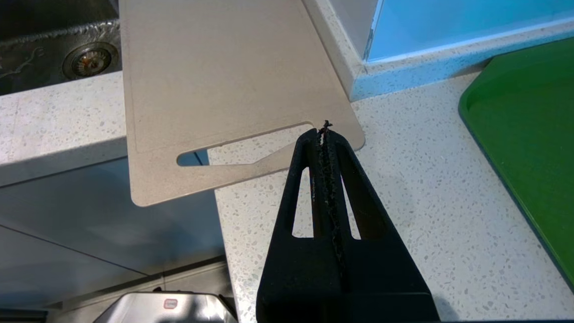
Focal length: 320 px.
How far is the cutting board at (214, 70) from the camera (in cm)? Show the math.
Physical size: about 24.5 cm
Edges: (124, 94), (321, 43)
Size in pixels = sqrt((321 - 124)^2 + (94 - 43)^2) = 203 px
Distance = focal length * physical size / size in pixels = 320 * 24.5 / 203 = 38.6 cm
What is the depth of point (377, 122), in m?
0.35
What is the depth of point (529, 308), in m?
0.26
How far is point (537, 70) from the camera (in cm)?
35.1
